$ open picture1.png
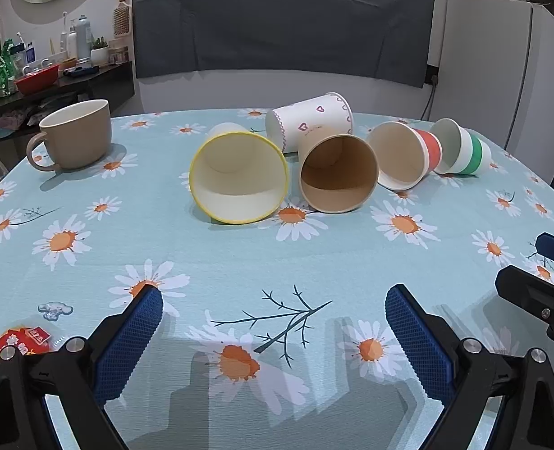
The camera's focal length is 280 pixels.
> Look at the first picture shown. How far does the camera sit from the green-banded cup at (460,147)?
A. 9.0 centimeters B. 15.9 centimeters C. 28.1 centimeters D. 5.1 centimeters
C. 28.1 centimeters
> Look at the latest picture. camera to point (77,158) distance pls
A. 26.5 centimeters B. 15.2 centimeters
A. 26.5 centimeters
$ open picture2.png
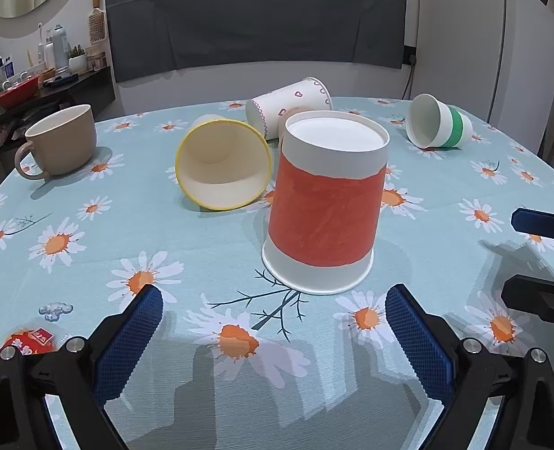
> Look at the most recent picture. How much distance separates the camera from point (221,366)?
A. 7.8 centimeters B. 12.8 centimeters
B. 12.8 centimeters
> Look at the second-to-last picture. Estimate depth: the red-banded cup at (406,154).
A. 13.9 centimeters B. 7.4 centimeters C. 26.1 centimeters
C. 26.1 centimeters
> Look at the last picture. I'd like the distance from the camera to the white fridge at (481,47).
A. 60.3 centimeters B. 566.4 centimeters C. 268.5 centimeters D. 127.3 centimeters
A. 60.3 centimeters
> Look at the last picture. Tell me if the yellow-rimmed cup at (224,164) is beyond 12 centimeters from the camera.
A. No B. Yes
B. Yes
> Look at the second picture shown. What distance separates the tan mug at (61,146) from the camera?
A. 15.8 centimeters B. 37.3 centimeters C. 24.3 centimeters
C. 24.3 centimeters
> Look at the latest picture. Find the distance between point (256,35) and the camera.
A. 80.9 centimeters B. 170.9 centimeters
A. 80.9 centimeters
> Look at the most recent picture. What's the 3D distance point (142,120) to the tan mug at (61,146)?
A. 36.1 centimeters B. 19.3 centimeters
B. 19.3 centimeters
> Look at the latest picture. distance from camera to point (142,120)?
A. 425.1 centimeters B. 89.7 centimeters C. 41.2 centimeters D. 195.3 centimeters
C. 41.2 centimeters
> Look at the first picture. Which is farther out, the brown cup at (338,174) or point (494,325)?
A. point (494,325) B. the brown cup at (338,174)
B. the brown cup at (338,174)
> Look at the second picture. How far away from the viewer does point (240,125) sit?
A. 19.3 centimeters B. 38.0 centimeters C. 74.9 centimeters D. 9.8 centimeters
A. 19.3 centimeters
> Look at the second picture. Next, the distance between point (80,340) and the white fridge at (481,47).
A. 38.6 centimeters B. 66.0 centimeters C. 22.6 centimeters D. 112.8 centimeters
D. 112.8 centimeters
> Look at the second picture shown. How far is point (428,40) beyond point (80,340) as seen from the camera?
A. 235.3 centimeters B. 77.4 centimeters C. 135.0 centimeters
B. 77.4 centimeters
